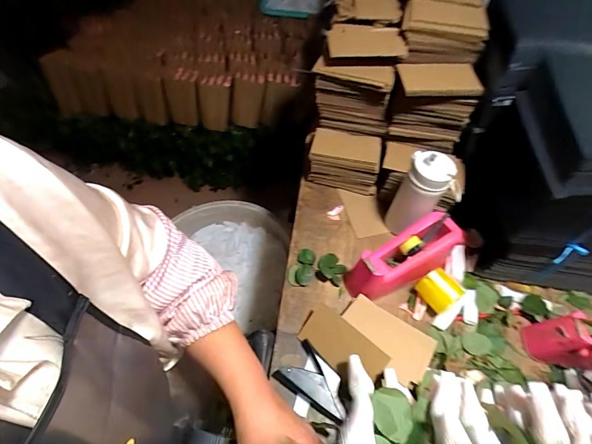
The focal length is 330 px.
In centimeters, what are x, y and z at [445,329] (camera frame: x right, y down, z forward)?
(25.9, 18.6, 57.2)

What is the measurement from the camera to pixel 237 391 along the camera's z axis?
1.182ft

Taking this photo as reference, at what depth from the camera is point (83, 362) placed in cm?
23.6

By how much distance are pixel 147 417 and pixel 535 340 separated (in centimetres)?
58.7

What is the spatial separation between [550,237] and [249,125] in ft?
4.48

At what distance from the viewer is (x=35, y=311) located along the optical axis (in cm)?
21.4

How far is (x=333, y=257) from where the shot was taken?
64.3cm

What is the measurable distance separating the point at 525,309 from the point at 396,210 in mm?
289

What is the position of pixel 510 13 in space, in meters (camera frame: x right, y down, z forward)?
(0.424, -0.412, 0.652)

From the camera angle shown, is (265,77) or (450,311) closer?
(450,311)

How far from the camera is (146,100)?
5.379 feet

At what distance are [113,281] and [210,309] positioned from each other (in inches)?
4.64

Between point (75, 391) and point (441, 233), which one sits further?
point (441, 233)

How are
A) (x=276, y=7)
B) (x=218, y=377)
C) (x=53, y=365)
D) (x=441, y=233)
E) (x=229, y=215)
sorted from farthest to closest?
(x=276, y=7)
(x=229, y=215)
(x=441, y=233)
(x=218, y=377)
(x=53, y=365)

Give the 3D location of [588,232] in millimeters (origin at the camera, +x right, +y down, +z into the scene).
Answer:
(419, 14, 471)

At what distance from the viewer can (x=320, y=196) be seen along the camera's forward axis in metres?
0.73

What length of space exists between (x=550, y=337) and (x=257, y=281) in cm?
81.9

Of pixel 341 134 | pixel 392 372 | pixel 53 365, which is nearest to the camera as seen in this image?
pixel 53 365

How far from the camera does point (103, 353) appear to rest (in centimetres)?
25.8

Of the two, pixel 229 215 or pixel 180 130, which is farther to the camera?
pixel 180 130

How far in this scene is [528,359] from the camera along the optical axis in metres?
0.56

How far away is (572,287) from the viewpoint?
61.3cm

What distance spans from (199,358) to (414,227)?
41.3 cm
